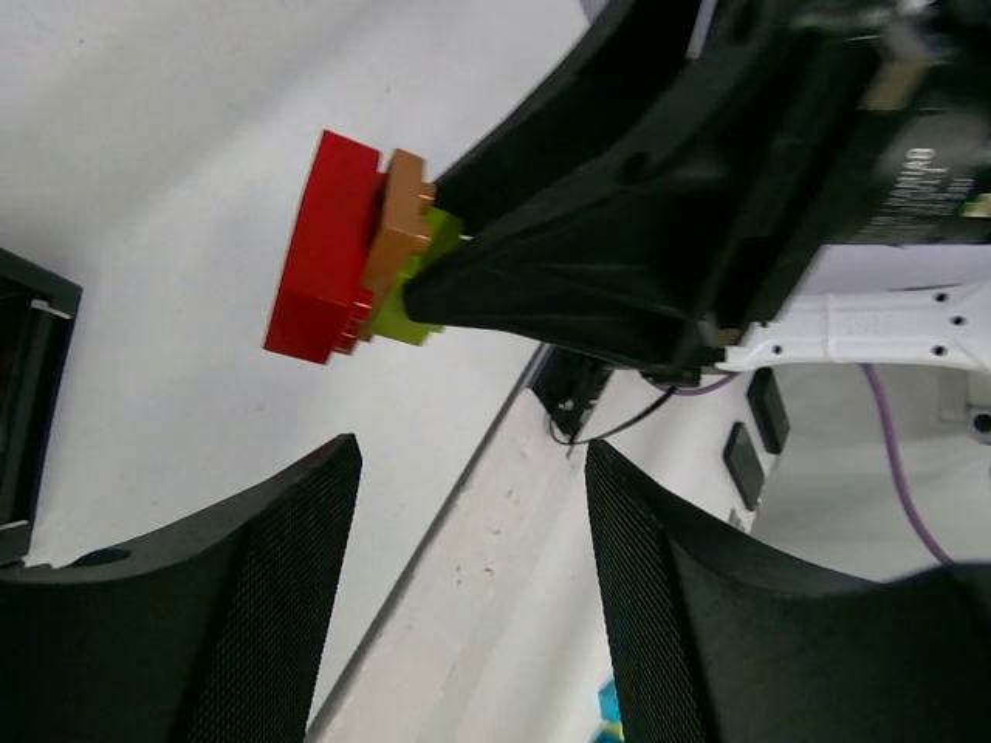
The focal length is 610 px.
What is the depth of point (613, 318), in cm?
16.9
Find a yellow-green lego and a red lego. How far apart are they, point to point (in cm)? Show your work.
Yellow-green lego: pixel (394, 325), depth ≈ 18.4 cm
Red lego: pixel (321, 308), depth ≈ 15.4 cm
Gap in the image plane ≈ 1.4 cm
Depth gap = 18.4 - 15.4 = 3.0 cm
Distance = √(gap in the image plane² + depth gap²) = √(1.4² + 3.0²) = 3.3 cm
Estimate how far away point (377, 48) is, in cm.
41.6
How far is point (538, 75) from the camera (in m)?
0.548
